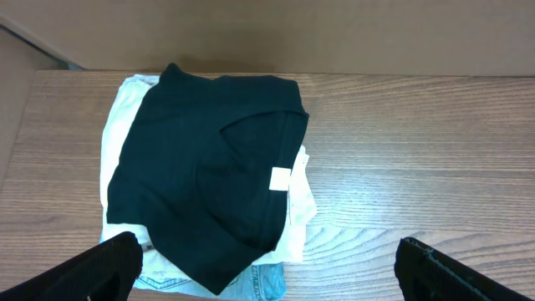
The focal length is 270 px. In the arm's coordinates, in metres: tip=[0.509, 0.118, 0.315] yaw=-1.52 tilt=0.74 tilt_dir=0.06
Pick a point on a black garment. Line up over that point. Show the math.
Black garment: at (218, 129)
Going straight down, the gripper lands at: (269, 235)
Offset right in the picture ~ -0.061 m
Offset up in the picture ~ 0.120 m
Picture right, in the arm's axes = (cos(yaw), sin(yaw)) = (cos(-1.52), sin(-1.52)) = (0.051, -0.999)
Picture up, in the arm's axes = (-sin(yaw), cos(yaw)) = (0.999, 0.051)
Move = offset right * picture right + offset up * picture up = -0.061 * (0.051, -0.999) + 0.120 * (0.999, 0.051) = (0.117, 0.067) m
New position = tip + move = (0.509, 0.118) + (0.117, 0.067) = (0.626, 0.185) m
Length of the move = sqrt(0.117**2 + 0.067**2) = 0.135 m
Lined up to begin with (within 0.02 m)? 0.135 >= 0.02, so no
